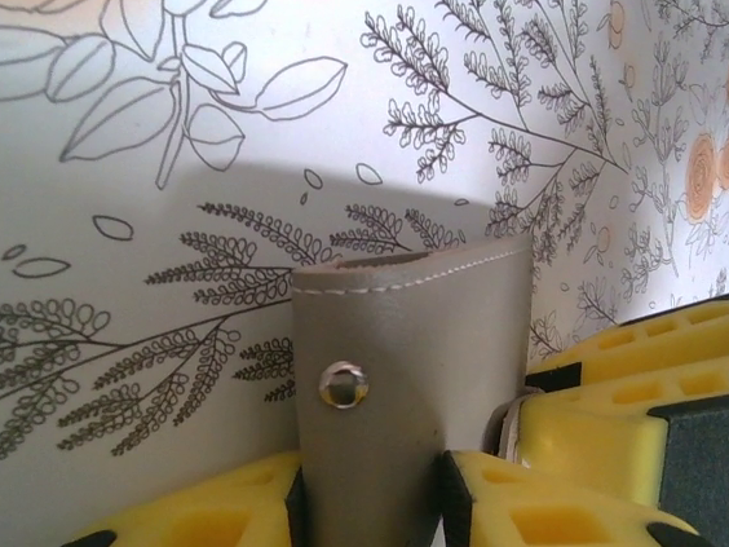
Need the left-right offset of the card holder near x=418, y=367 wrt the fingertips. Use a full sentence. -> The side offset from the fingertips to the card holder near x=418, y=367 works out to 6 mm right.
To line the hand up with the metal snap stud near x=343, y=386, how far left or right, and how far up or down? Use a full sentence. -> To face the metal snap stud near x=343, y=386 head-on, the hand should translate 6 mm left and 28 mm up.
Estimate the camera's range to the card holder near x=418, y=367. Tell me briefly. -> The depth of the card holder near x=418, y=367 is 80 mm.
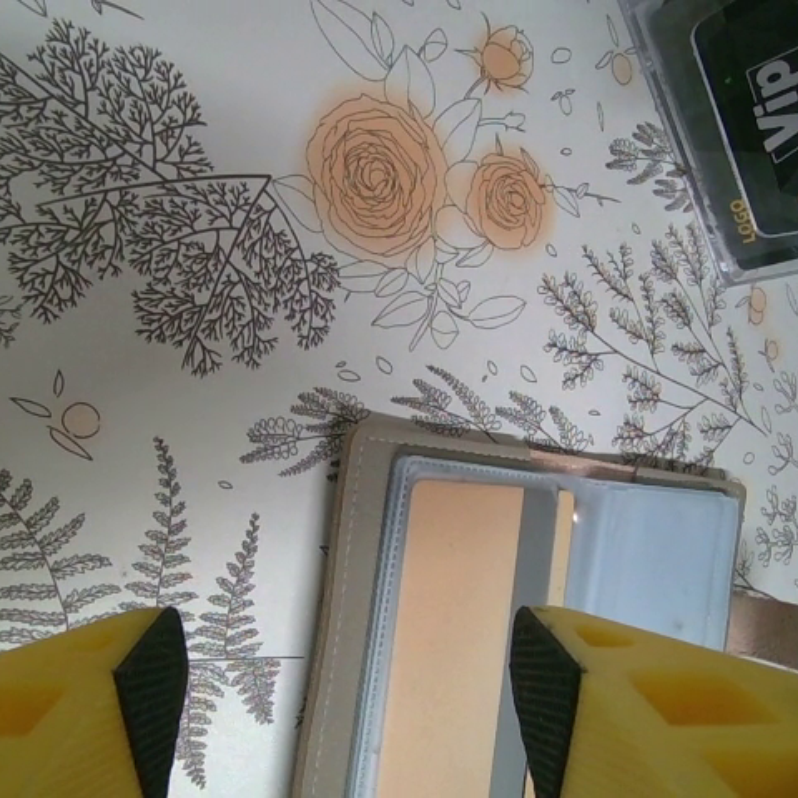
Need the left-right offset of the black card near x=780, y=117 wrt the fingertips. Use a full sentence. -> The side offset from the fingertips to the black card near x=780, y=117 works out to 131 mm right.
Estimate the camera's range to the black card near x=780, y=117. Tell me briefly. -> The depth of the black card near x=780, y=117 is 192 mm.
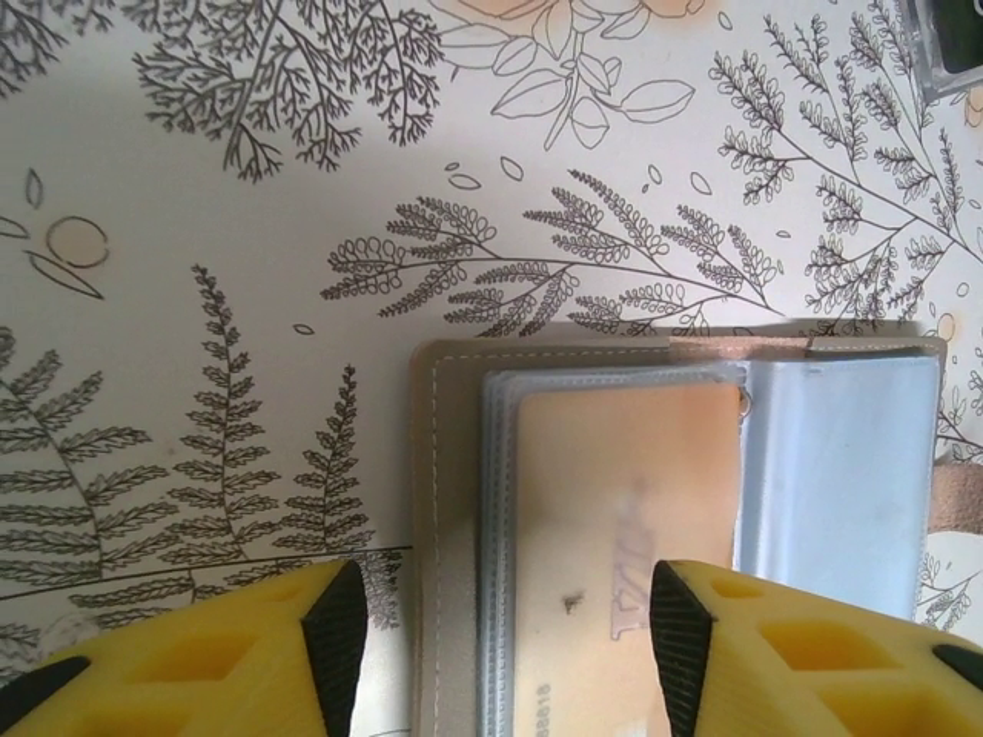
Need the left-right offset of the beige card near x=615, y=522 wrt the fingertips. Use a full sentence. -> The side offset from the fingertips to the beige card near x=615, y=522 works out to 22 mm right.
Estimate the camera's range to the beige card near x=615, y=522. Tell me briefly. -> The depth of the beige card near x=615, y=522 is 118 mm.
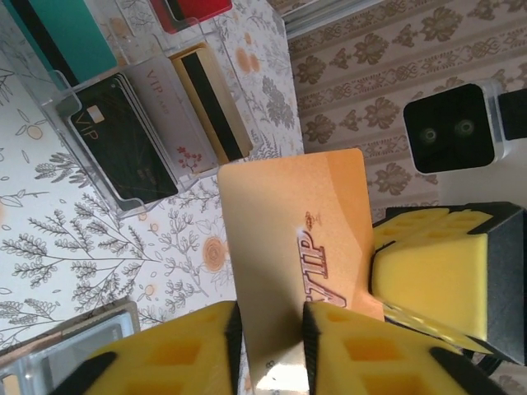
Need the left-right offset of the orange card near x=288, y=215 wrt the fingertips. Use a full sentence. -> The side offset from the fingertips to the orange card near x=288, y=215 works out to 4 mm right.
Estimate the camera's range to the orange card near x=288, y=215. Tell me briefly. -> The depth of the orange card near x=288, y=215 is 90 mm.
